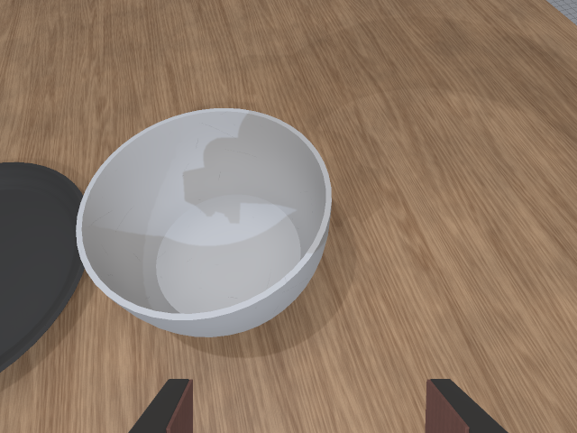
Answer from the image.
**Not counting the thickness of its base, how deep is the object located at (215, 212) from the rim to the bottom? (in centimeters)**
8

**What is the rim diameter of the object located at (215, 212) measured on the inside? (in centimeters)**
16

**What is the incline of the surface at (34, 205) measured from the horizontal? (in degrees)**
0

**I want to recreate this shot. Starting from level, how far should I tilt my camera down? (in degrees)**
57

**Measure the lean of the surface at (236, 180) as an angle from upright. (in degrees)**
27

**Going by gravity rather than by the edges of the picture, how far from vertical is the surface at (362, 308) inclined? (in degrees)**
90

